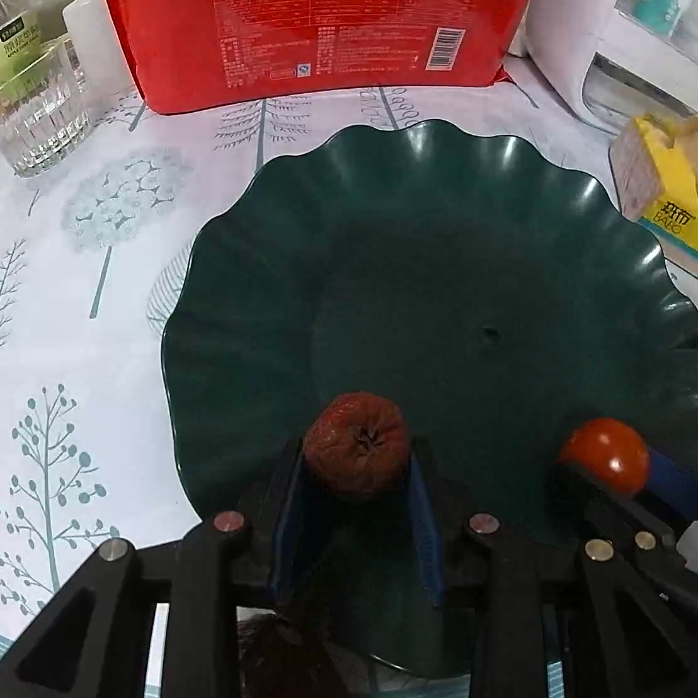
Prompt: Now determine: the wrinkled brown fruit seen at 356,446 or the dark green scalloped plate seen at 434,254, which is farther from the camera?
Response: The dark green scalloped plate, by depth.

Prompt: From the camera, how far is the tree-patterned worktop seen at 38,279? Answer in inches. No need to be exact.
Response: I'd estimate 6 inches.

